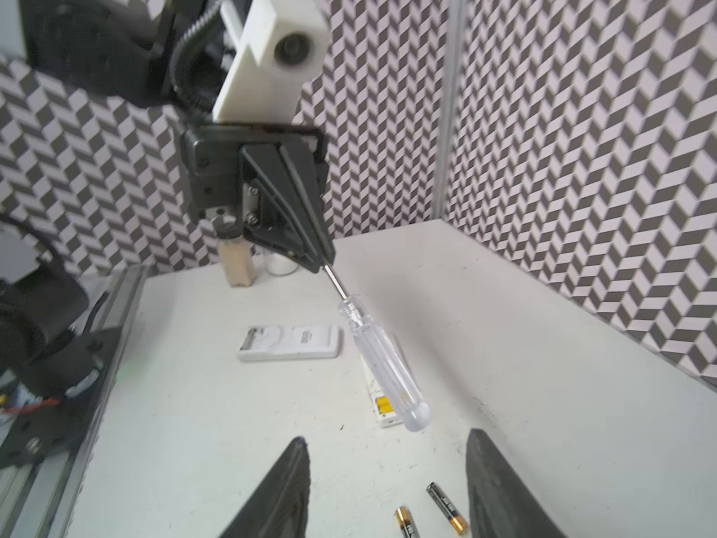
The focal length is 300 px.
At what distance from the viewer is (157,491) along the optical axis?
0.293m

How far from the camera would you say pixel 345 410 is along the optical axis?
35.4 cm

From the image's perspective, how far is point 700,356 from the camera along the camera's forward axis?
1.222 feet

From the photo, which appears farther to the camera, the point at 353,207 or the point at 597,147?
the point at 353,207

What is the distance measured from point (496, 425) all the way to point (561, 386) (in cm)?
11.7

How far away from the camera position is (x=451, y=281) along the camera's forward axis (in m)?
0.596

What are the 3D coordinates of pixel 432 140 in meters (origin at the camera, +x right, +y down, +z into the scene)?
(0.200, -0.313, 0.791)

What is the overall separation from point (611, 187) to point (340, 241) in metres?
0.541

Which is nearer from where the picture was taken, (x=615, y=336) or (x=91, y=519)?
(x=91, y=519)

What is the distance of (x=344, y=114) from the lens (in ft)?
2.256

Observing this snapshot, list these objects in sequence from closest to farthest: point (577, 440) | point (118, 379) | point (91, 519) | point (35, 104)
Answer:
point (91, 519) < point (577, 440) < point (118, 379) < point (35, 104)

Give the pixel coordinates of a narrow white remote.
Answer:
(388, 420)

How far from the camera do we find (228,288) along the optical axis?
59.7cm

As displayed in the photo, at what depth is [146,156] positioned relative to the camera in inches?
23.65

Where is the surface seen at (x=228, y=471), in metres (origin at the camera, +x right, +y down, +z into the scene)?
(-0.131, 0.194, 0.303)

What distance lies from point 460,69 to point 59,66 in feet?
2.400

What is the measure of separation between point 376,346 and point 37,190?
28.22 inches

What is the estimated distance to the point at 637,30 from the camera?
0.397m
